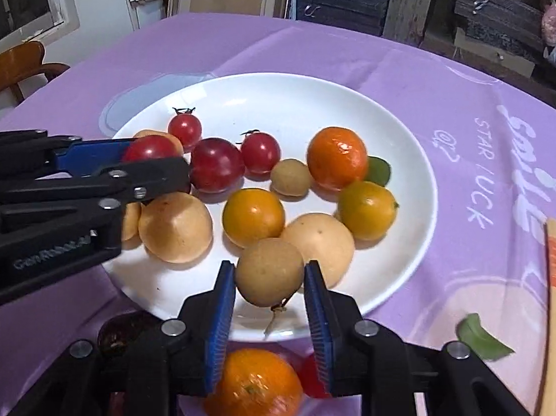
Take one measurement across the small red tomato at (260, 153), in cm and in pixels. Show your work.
Physical size ≈ 3.3 cm
Endpoints: (260, 132), (260, 175)
Size in the image = 175 - 132 = 43 px
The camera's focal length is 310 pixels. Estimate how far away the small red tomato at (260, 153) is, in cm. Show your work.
Depth = focal length · physical size / size in the image = 310 · 3.3 / 43 = 23.8 cm
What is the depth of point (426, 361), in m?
0.07
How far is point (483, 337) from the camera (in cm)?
14.9
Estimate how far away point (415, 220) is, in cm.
18.7
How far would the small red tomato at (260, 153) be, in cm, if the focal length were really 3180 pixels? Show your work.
Depth = focal length · physical size / size in the image = 3180 · 3.3 / 43 = 244.0 cm
